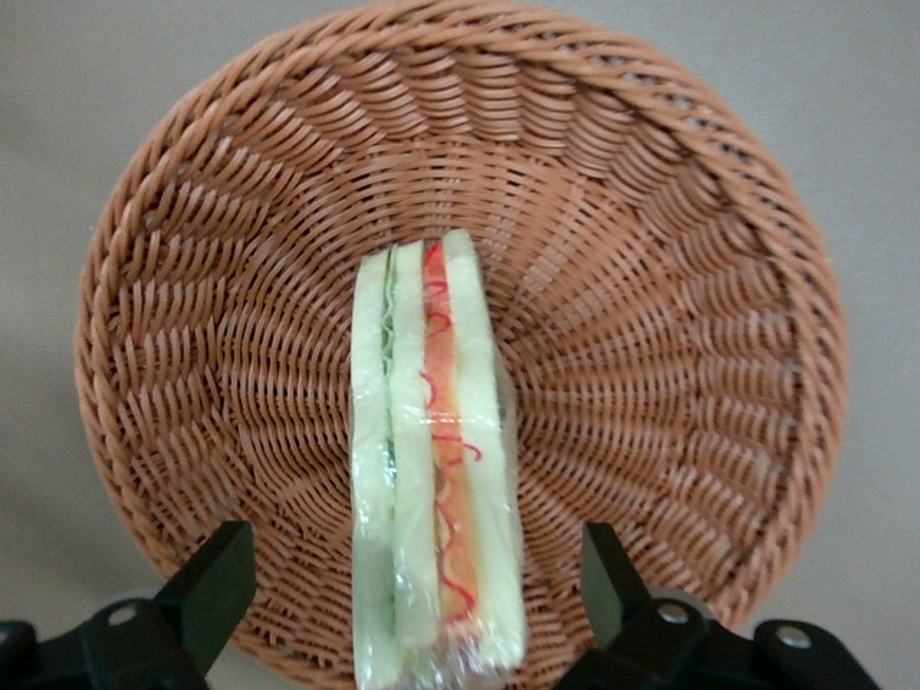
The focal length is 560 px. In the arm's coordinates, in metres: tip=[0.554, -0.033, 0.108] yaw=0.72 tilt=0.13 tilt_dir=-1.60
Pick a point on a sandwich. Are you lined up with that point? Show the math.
Sandwich: at (431, 473)
Where the gripper would land: (423, 526)
Error right in the image ≈ 0.001 m
Error up in the image ≈ 0.012 m
Image right, in the arm's axes = (cos(yaw), sin(yaw)) = (cos(0.72), sin(0.72)) = (0.752, 0.659)
Image up, in the arm's axes = (-sin(yaw), cos(yaw)) = (-0.659, 0.752)
Move = error right · image right + error up · image up = 0.001 · (0.752, 0.659) + 0.012 · (-0.659, 0.752) = (-0.007, 0.010) m
Goal = tip + move = (0.554, -0.033) + (-0.007, 0.010) = (0.547, -0.023) m
Length of the move = √((-0.007)² + 0.010²) = 0.012 m
Lined up (within 0.02 m)? 0.012 < 0.02, so yes
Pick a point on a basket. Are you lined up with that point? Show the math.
Basket: at (676, 289)
Where the gripper would land: (423, 526)
Error right in the image ≈ 0.095 m
Error up in the image ≈ 0.057 m
Image right, in the arm's axes = (cos(yaw), sin(yaw)) = (cos(0.72), sin(0.72)) = (0.752, 0.659)
Image up, in the arm's axes = (-sin(yaw), cos(yaw)) = (-0.659, 0.752)
Move = error right · image right + error up · image up = 0.095 · (0.752, 0.659) + 0.057 · (-0.659, 0.752) = (0.034, 0.105) m
Goal = tip + move = (0.554, -0.033) + (0.034, 0.105) = (0.588, 0.072) m
Length of the move = √(0.034² + 0.105²) = 0.110 m
Lined up (within 0.02 m)? 0.110 ≥ 0.02, so no
